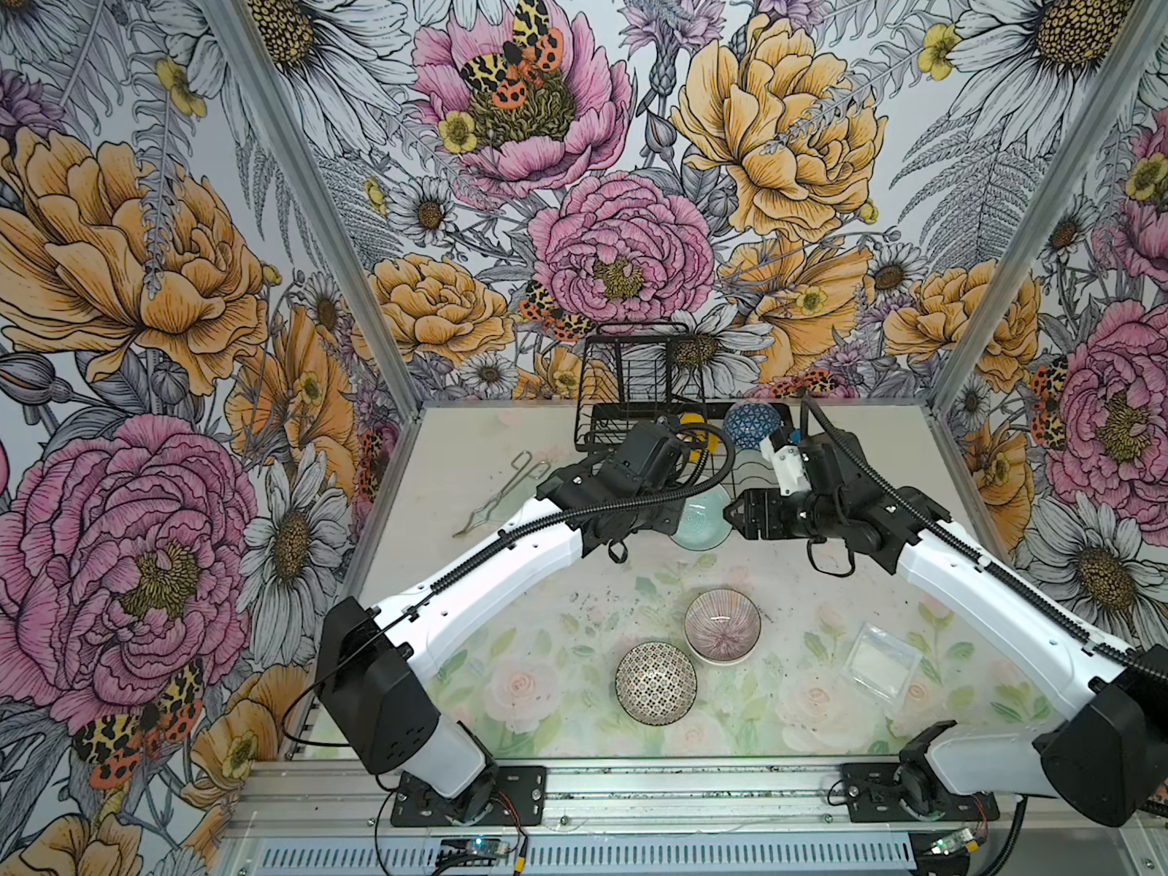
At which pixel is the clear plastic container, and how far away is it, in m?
(880, 665), 0.874 m
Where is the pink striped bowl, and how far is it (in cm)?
(724, 625), 87.7 cm
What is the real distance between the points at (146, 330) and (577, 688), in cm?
70.8
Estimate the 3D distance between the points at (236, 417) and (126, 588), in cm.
24.9
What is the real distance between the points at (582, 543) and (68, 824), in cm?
57.1
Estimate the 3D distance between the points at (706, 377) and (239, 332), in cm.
83.0
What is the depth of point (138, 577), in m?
0.611
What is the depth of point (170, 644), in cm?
64.9
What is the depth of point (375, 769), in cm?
44.4
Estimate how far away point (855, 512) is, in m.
0.581
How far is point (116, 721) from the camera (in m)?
0.584
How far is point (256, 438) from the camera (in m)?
0.789
